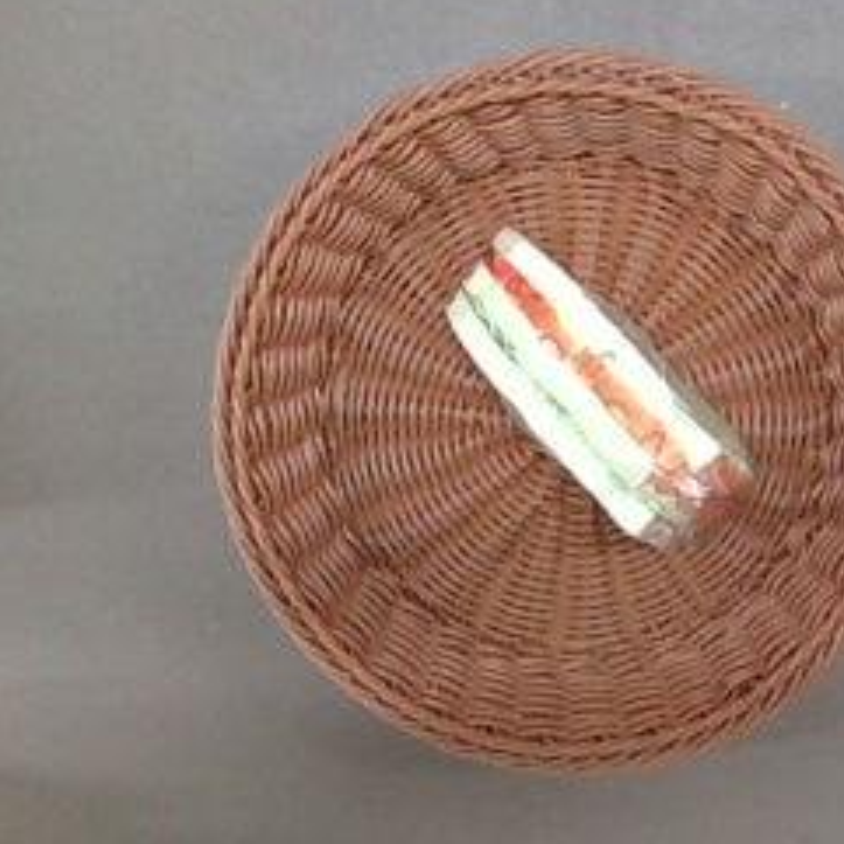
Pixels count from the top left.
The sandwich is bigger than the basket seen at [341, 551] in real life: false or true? false
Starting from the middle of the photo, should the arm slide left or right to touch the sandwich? right
